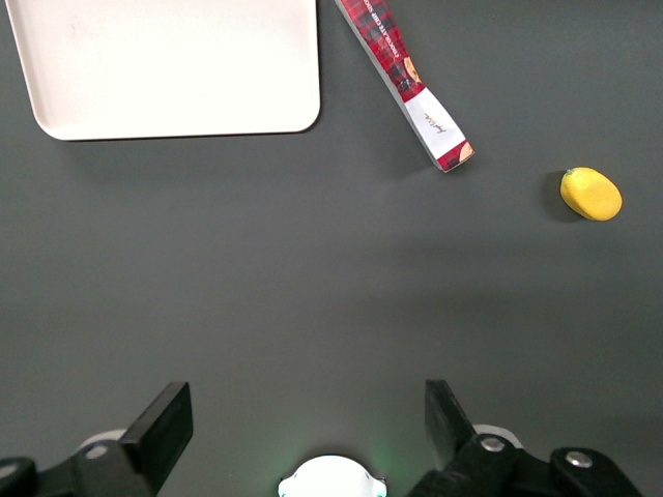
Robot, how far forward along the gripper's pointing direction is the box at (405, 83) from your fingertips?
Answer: Roughly 35.3 cm ahead of the tips.
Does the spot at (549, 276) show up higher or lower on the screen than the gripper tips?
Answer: In the photo, the spot at (549, 276) appears higher than the gripper tips.
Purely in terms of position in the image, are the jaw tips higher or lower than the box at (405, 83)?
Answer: The jaw tips are lower in the image.
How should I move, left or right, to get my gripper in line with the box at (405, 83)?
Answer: Right for the box at (405, 83).
